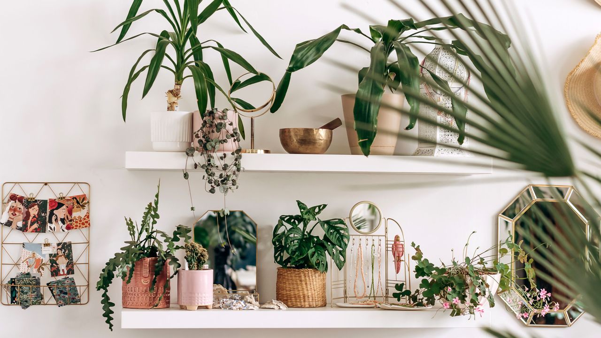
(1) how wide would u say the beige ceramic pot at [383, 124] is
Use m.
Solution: approx. 0.16 meters
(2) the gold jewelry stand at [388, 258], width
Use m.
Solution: approx. 0.21 meters
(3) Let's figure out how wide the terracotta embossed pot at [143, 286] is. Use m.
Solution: approx. 0.14 meters
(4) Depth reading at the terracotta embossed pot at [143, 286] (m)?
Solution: approx. 2.03 meters
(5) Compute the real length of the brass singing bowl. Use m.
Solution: approx. 0.14 meters
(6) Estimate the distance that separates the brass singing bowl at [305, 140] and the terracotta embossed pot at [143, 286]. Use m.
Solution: approx. 0.59 meters
